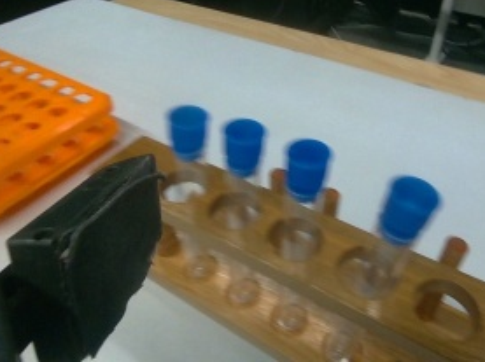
Estimate the blue cap at 412,200's real width, not how big it looks in the image. Give it in centimeters. Leave out the unit. Answer: 1.3
From this vantage point, how far off is the blue cap at 412,200, in centimeters? Leave out the unit. Answer: 11.5
How long is the blue cap at 412,200, measured along its longest visible side, in centimeters? Leave out the unit. Answer: 2.3
